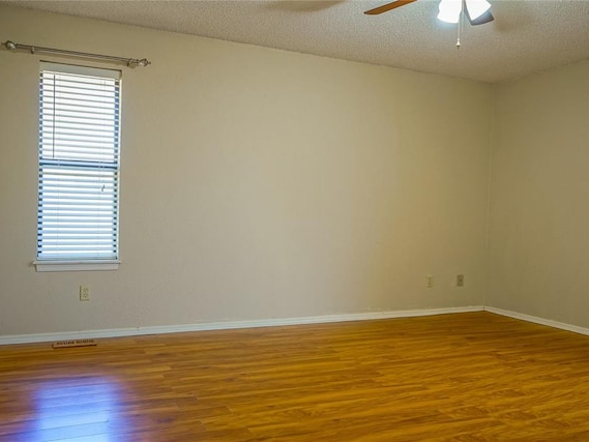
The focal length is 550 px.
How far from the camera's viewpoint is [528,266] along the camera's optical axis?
5.42 m

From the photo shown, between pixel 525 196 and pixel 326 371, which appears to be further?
pixel 525 196

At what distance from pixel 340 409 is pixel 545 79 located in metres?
4.04

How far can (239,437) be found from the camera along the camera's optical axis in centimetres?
244

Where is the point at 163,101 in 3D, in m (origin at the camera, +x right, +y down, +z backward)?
(-1.06, -0.96, -4.43)

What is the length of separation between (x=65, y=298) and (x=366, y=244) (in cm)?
269

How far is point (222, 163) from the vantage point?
466cm

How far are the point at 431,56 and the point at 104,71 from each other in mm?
2807

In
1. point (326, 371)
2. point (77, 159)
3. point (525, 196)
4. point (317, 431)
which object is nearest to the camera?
point (317, 431)

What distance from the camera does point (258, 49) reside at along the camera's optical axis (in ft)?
15.6

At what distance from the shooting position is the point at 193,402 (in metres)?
2.87

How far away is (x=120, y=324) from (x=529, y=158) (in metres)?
4.12

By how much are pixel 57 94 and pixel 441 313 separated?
13.4 feet

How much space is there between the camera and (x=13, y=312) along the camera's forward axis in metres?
4.03

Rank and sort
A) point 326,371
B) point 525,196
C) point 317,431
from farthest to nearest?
point 525,196, point 326,371, point 317,431

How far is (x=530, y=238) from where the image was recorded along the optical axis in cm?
540

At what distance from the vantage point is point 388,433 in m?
2.52

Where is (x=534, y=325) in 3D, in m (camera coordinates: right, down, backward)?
(2.27, 0.99, -5.17)

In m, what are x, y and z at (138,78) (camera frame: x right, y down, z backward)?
(-1.23, -1.13, -4.34)

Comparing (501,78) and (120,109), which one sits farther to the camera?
(501,78)

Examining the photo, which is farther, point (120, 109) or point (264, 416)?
point (120, 109)

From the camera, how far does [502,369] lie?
12.0ft

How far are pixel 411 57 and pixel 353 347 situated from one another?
2.66 meters
